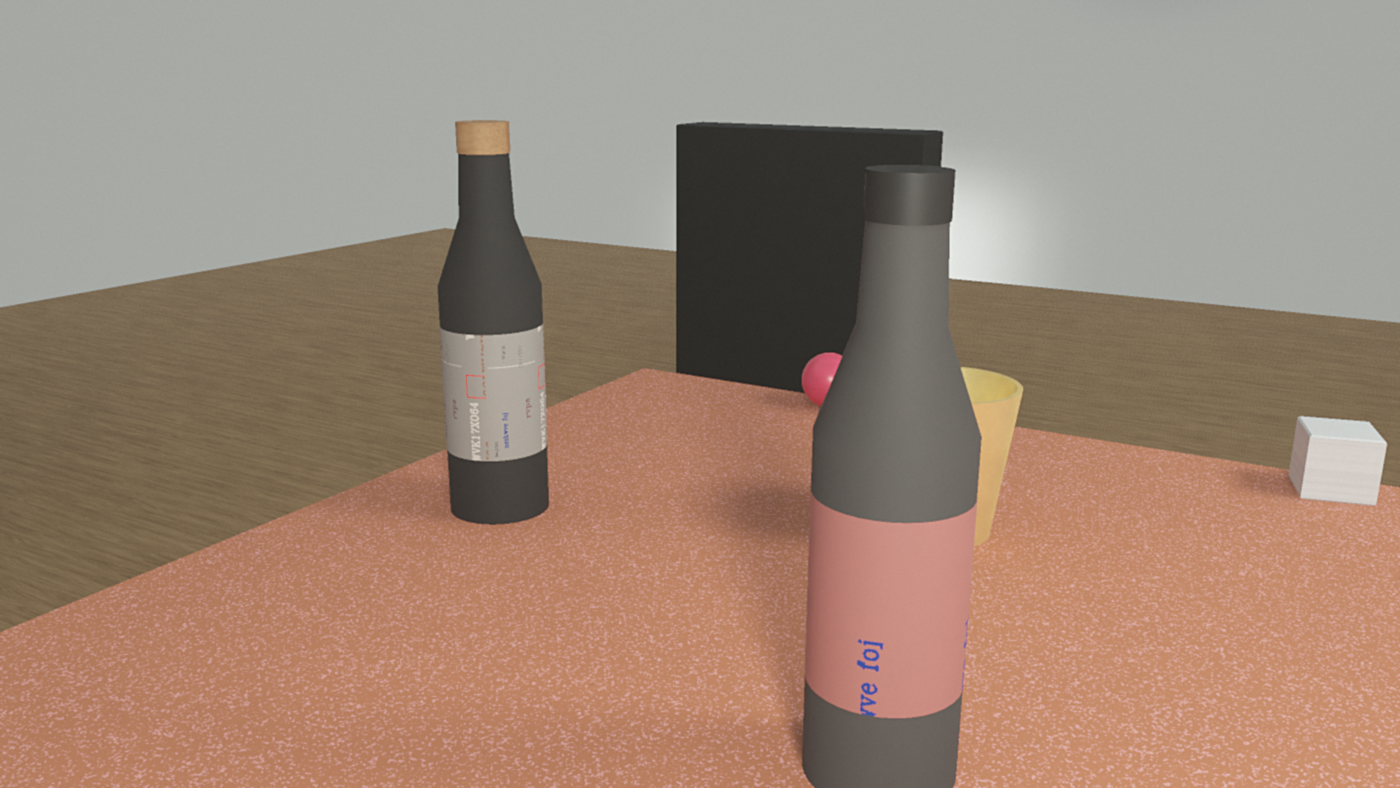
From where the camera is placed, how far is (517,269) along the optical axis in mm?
661

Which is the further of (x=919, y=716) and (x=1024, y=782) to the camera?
(x=1024, y=782)

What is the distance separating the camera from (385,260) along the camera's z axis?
5.711 m

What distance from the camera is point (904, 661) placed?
411 mm

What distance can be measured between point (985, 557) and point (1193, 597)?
0.353 ft

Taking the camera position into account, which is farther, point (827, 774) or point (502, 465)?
point (502, 465)

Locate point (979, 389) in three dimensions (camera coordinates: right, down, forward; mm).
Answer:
(165, -3, 689)

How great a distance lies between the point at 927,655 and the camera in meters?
0.413

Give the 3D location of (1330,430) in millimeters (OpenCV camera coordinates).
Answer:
(396, 23, 733)

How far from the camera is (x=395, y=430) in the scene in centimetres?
314.2

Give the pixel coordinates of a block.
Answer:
(1337, 460)

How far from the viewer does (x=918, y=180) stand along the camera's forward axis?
37.9 centimetres

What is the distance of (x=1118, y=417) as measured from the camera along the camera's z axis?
3.281 m

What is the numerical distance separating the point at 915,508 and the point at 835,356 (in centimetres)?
51.9

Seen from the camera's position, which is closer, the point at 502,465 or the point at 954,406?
the point at 954,406

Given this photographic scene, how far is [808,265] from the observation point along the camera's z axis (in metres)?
3.122

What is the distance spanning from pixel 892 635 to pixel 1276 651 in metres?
0.248

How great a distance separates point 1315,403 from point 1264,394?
5.56 inches
